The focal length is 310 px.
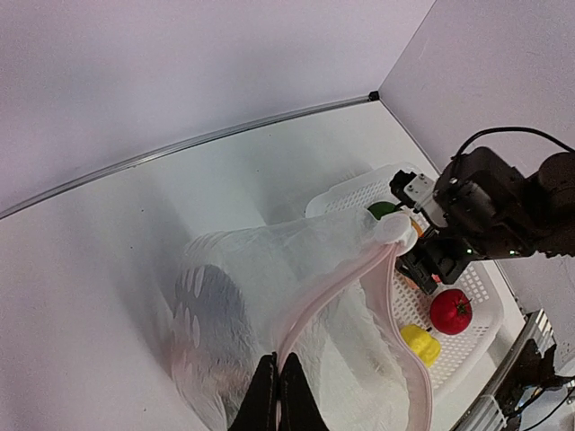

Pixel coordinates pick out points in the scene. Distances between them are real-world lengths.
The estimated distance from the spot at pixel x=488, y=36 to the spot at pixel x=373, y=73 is 306 millimeters.
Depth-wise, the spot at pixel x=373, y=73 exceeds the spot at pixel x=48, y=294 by 336 millimeters.
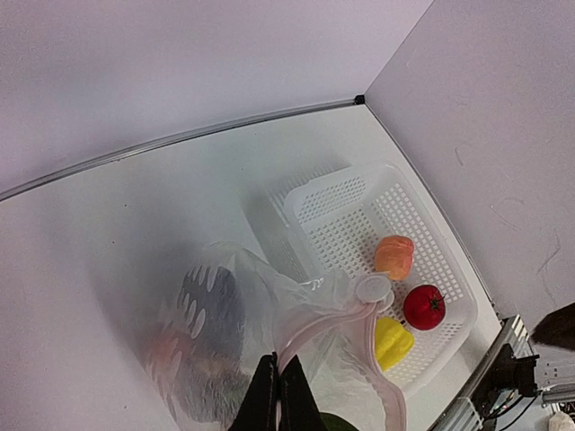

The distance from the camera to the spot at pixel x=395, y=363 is 407 millimeters.
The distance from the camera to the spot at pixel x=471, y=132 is 591 millimeters.
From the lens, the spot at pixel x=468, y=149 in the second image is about 611 millimeters away.
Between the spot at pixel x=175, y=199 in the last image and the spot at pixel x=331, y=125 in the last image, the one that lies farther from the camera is the spot at pixel x=331, y=125 in the last image.
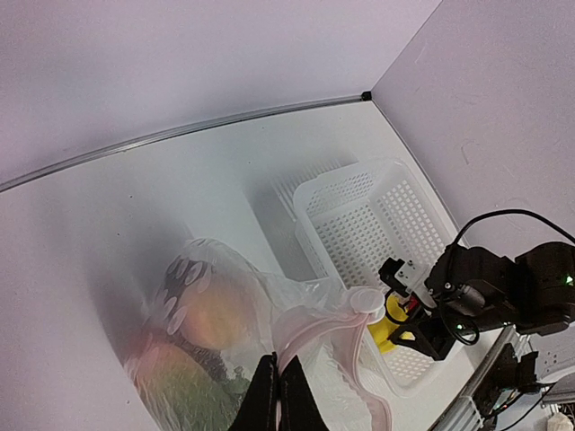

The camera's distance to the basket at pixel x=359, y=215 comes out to 572 millimeters.
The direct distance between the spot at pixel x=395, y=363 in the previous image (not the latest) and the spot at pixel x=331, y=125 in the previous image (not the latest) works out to 522 millimeters.
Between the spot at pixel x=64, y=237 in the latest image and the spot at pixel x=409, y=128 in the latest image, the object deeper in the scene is the spot at pixel x=409, y=128 in the latest image.
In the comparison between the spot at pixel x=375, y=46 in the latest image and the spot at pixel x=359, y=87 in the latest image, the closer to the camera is the spot at pixel x=375, y=46 in the latest image.
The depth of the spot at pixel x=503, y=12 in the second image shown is 416 millimeters.
